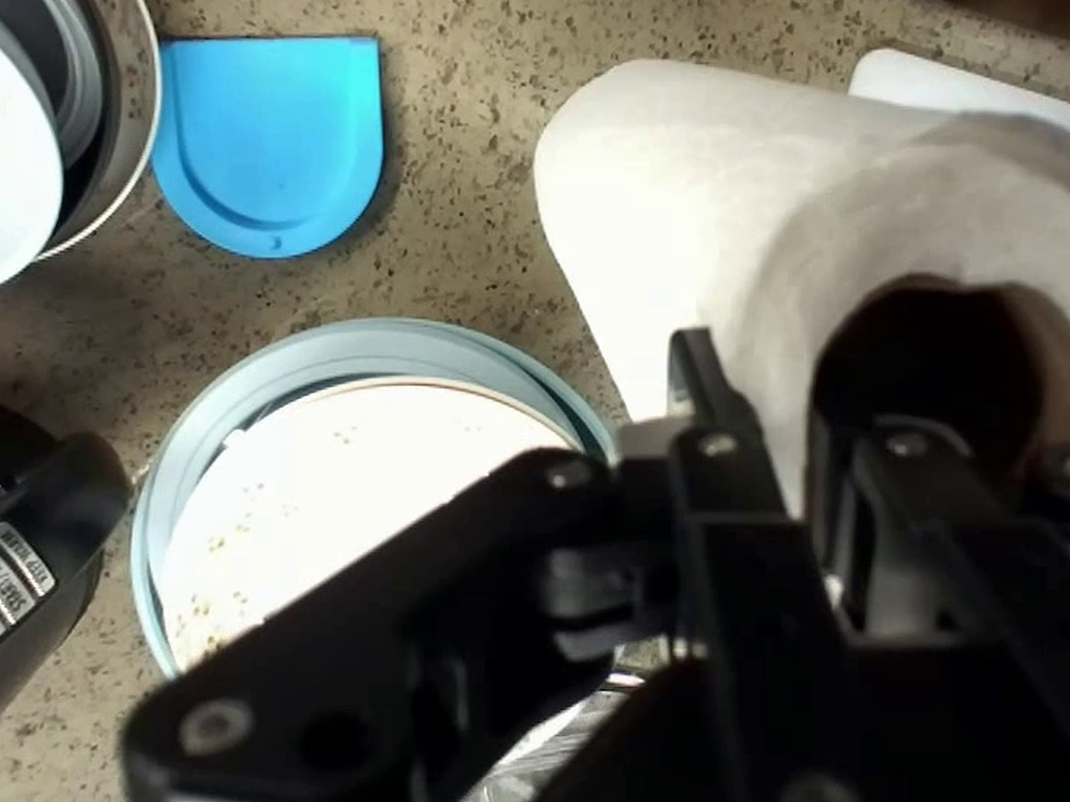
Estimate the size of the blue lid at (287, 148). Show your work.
True size: about 10.5 cm
Edges: (155, 148), (383, 148)
Apparent size = 383 - 155 = 228 px
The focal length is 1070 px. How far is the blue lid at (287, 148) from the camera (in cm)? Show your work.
Distance from the camera = focal length * true size / apparent size = 1070 * 10.5 / 228 = 49.3 cm
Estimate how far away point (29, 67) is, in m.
0.40
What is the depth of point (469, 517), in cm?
11.2
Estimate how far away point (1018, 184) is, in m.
0.16
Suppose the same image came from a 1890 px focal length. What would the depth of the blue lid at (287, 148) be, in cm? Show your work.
Distance from the camera = focal length * true size / apparent size = 1890 * 10.5 / 228 = 87.0 cm
